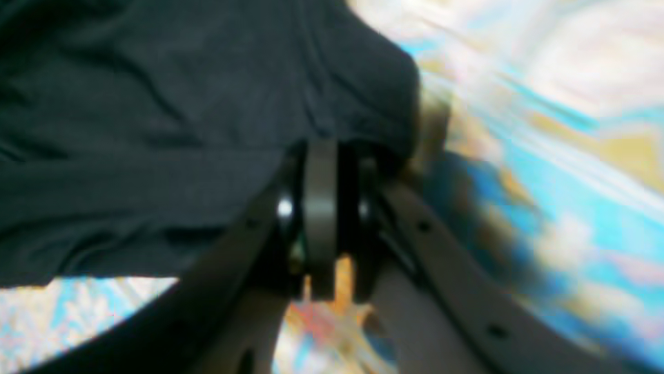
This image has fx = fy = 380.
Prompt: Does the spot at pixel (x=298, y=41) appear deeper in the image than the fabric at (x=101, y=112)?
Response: no

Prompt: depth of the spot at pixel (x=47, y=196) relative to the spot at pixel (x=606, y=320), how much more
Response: About 4.0 in further away.

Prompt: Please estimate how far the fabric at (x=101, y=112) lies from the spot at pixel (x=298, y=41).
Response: 4.6 in

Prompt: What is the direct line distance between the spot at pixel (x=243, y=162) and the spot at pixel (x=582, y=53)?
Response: I'd say 4.7 in.

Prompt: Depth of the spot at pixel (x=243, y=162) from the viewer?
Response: Roughly 6.1 in from the viewpoint.

